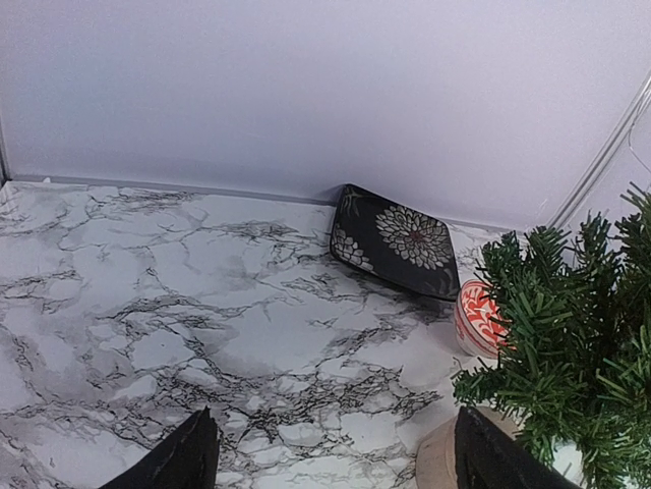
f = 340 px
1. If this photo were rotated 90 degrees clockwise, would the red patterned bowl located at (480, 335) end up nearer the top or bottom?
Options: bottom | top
bottom
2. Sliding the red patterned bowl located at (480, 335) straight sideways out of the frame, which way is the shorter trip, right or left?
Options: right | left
right
